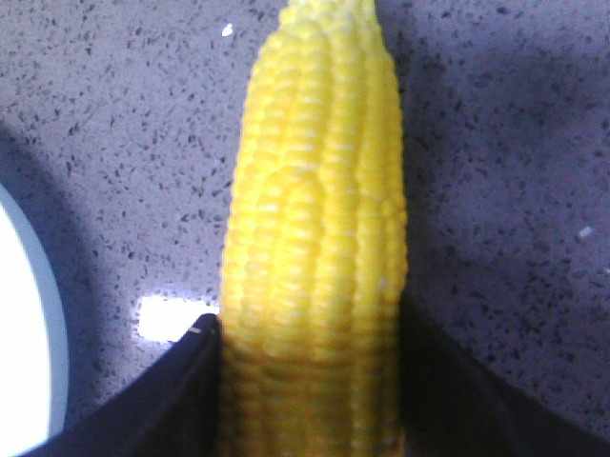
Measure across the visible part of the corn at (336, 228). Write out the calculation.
True size: about 4.1 cm
Opposite edges: (227, 227), (405, 229)
Size in the image = sqrt((405 - 227)^2 + (229 - 227)^2) = 178 px
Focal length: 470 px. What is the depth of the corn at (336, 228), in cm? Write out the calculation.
Depth = focal length * true size / size in the image = 470 * 4.1 / 178 = 10.8 cm
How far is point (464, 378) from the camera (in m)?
0.079
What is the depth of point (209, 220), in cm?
15.0
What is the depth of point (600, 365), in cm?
13.0
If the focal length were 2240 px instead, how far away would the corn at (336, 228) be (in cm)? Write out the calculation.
Depth = focal length * true size / size in the image = 2240 * 4.1 / 178 = 51.6 cm
